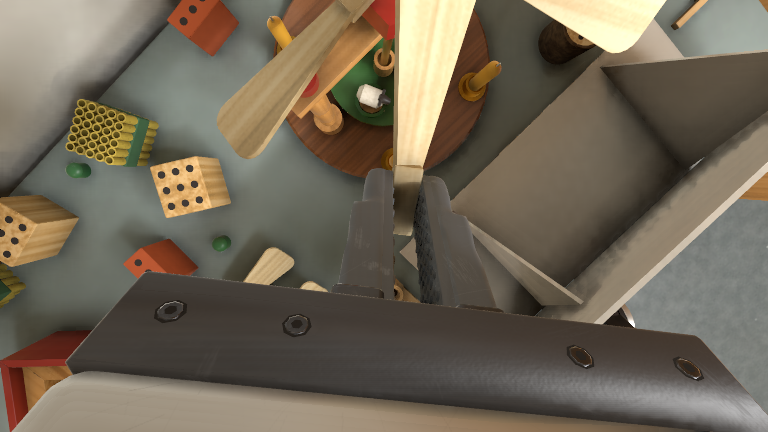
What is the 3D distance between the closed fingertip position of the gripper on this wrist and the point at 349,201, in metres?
0.285

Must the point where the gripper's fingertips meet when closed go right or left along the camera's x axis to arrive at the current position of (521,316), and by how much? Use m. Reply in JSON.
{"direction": "right", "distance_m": 0.019}

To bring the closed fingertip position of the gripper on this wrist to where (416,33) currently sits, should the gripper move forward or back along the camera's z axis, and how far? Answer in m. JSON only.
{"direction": "back", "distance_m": 0.027}

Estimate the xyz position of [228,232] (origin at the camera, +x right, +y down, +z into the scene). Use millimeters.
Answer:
(-193, 20, 429)

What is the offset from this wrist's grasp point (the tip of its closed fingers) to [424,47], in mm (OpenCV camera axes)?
(7, -52, -23)

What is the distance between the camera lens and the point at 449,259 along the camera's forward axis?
10.0cm

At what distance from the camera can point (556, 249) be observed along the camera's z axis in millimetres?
450

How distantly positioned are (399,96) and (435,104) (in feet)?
0.062

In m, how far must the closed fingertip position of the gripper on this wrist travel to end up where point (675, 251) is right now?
0.148

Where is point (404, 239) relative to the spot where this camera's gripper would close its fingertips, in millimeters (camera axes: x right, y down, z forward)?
(18, 40, 289)

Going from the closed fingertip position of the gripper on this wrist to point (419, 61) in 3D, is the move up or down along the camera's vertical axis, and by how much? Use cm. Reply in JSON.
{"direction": "up", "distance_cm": 4.7}

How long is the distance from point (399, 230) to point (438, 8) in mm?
86

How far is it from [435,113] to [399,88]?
2.2 centimetres

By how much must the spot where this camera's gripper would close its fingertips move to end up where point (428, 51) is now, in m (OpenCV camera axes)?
(0.008, -0.052, -0.022)

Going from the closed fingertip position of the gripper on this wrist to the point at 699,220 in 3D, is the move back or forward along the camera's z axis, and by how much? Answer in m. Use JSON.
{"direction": "forward", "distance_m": 0.035}

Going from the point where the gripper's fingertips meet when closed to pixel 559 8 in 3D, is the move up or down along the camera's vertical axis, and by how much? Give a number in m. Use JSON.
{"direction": "up", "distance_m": 0.098}

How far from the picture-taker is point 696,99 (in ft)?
1.167

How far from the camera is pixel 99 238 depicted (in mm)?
422

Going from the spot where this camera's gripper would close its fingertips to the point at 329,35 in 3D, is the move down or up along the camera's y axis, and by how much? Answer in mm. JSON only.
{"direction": "up", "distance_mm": 77}

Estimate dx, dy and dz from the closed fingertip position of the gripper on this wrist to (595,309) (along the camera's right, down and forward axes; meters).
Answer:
(0.118, 0.066, 0.054)
